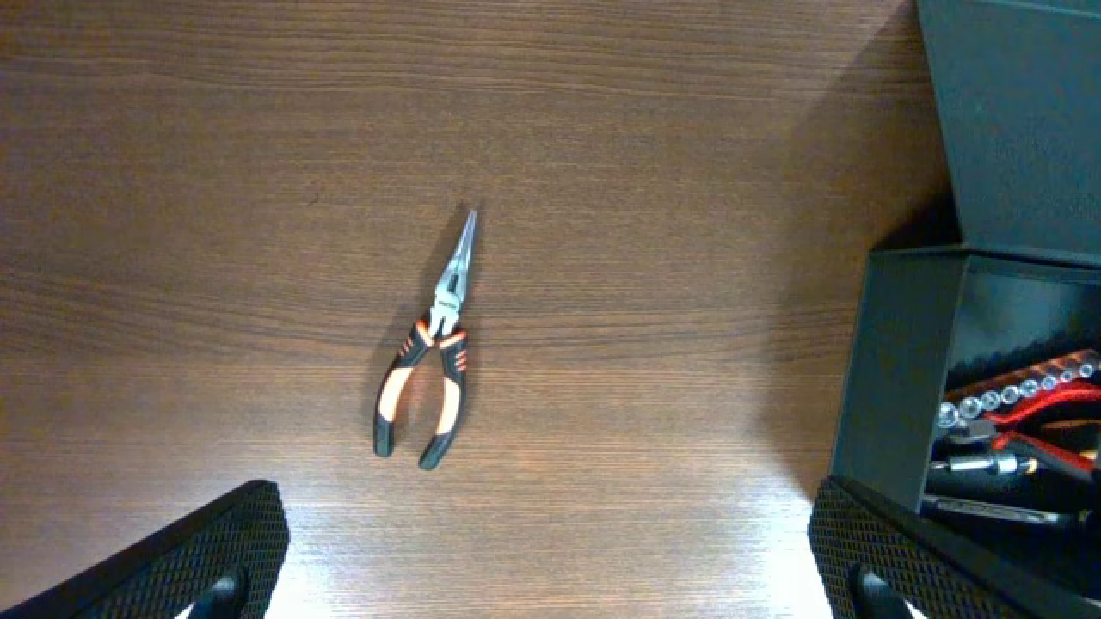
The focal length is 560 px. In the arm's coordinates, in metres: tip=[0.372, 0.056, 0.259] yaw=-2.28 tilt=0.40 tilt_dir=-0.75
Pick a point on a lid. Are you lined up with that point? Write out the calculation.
Lid: pixel (1015, 50)
Going straight down, the gripper lands at: (543, 337)
Offset right in the picture ≈ 0.286 m
Offset up in the picture ≈ 0.181 m
Picture right, in the arm's axes = (cos(yaw), sin(yaw)) = (cos(-2.28), sin(-2.28)) = (-0.651, -0.759)
Picture up, in the arm's axes = (-sin(yaw), cos(yaw)) = (0.759, -0.651)
Move = offset right · picture right + offset up · picture up = 0.286 · (-0.651, -0.759) + 0.181 · (0.759, -0.651) = (-0.049, -0.335) m
New position = tip + move = (0.372, 0.056) + (-0.049, -0.335) = (0.323, -0.279) m
Distance to move = √((-0.049)² + (-0.335)²) = 0.339 m
Lined up (within 0.02 m)? 0.339 ≥ 0.02, so no
